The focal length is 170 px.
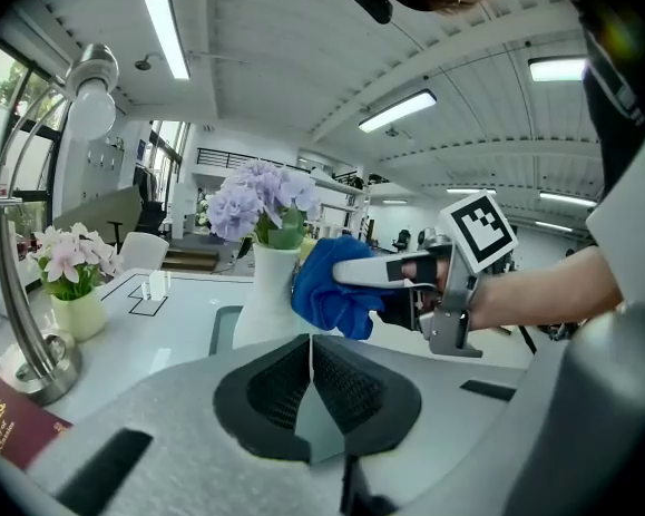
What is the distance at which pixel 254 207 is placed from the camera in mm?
117

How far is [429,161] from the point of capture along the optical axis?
9.955ft

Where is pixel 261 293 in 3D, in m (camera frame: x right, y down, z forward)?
(-0.076, 0.045, 0.199)

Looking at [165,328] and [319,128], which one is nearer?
[165,328]

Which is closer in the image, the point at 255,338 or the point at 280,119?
the point at 255,338

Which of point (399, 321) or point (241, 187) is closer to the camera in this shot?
point (241, 187)

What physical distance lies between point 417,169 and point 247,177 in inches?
187.58

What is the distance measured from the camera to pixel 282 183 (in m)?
0.162

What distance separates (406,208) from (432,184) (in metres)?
1.124

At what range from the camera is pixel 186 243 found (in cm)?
260.3

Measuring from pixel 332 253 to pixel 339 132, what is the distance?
3505 millimetres

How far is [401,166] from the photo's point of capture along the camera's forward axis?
3596 millimetres

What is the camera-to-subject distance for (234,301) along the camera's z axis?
1.384 feet

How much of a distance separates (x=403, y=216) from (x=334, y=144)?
321.4 cm

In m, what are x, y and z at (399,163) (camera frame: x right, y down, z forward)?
(1.810, -2.179, 3.436)

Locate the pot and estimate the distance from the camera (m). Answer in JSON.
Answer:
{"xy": [267, 294], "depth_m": 0.199}

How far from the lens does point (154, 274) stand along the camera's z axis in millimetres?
415

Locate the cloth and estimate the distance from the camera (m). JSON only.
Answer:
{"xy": [332, 284], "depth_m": 0.186}

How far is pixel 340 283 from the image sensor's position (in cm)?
18.2
